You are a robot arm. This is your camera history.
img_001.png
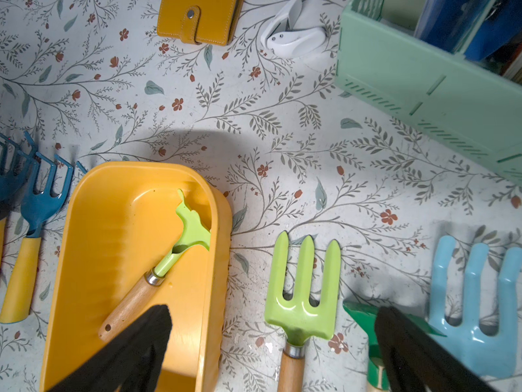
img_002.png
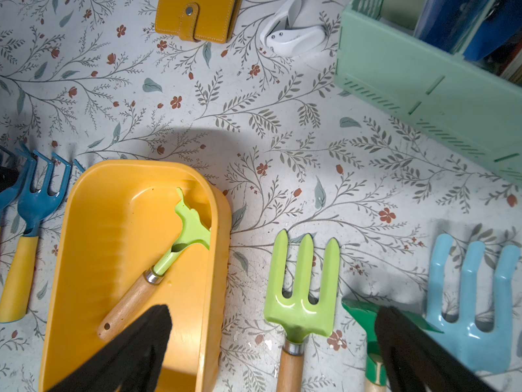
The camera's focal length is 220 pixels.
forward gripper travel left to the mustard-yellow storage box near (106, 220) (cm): 15.1
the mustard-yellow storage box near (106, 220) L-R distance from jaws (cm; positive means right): -19.9
